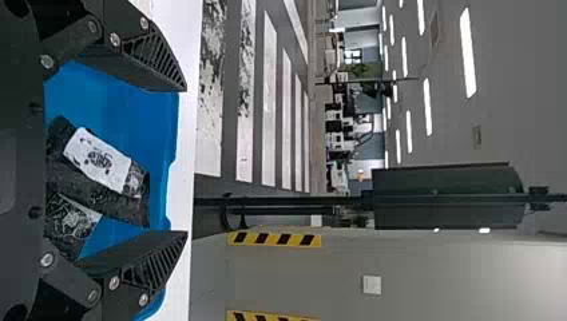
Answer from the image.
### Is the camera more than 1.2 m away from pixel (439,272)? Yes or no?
Yes.

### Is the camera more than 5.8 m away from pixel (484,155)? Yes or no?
No.

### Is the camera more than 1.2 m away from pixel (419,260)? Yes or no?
Yes.

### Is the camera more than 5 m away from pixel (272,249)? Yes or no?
No.

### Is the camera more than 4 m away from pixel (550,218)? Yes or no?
No.

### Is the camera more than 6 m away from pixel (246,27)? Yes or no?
No.

